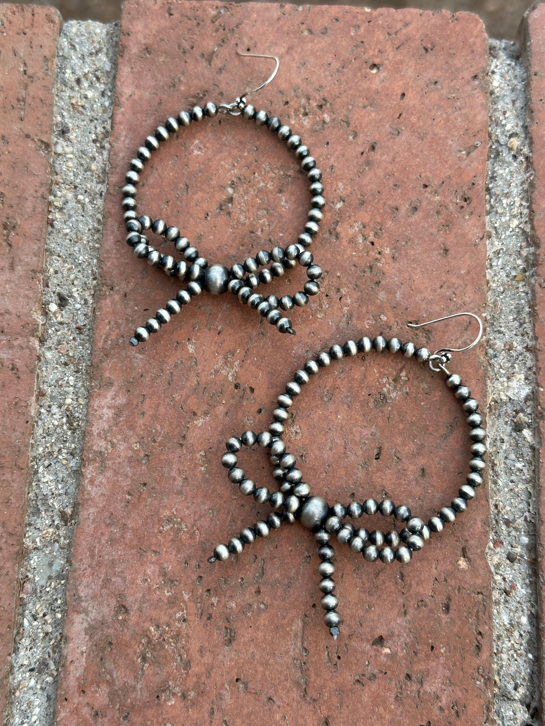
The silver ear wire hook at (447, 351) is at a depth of 0.18 m.
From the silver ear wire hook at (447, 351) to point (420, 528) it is 0.04 m.
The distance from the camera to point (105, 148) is 0.19 m.
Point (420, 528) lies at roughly 0.17 m from the camera.
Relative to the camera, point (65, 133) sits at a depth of 0.19 m.
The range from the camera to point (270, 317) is 0.18 m.
